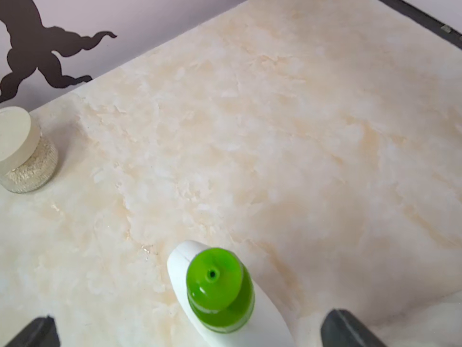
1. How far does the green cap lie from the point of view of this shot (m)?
Roughly 0.129 meters from the viewpoint.
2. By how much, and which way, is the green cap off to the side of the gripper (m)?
Probably 0.011 meters right.
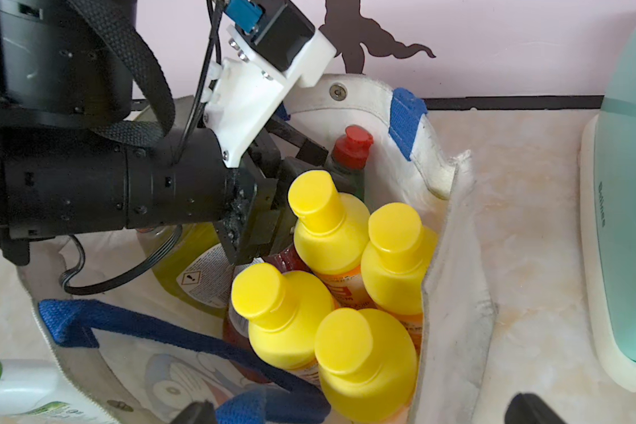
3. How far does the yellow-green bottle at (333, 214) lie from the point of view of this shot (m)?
Roughly 0.229 meters from the viewpoint.
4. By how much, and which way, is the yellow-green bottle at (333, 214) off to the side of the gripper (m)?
Probably 0.020 meters left.
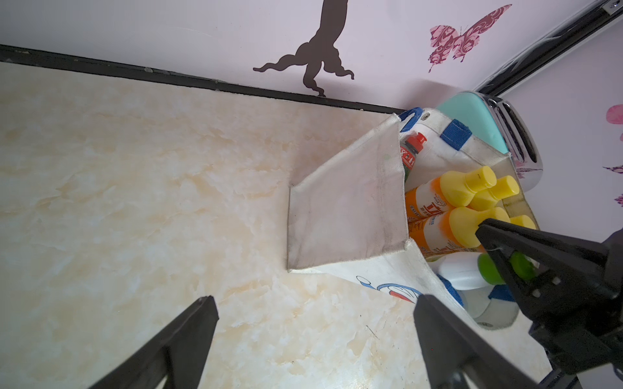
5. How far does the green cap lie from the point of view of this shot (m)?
Roughly 0.207 meters from the viewpoint.
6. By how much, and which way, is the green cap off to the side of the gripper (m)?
Probably 0.199 meters right.
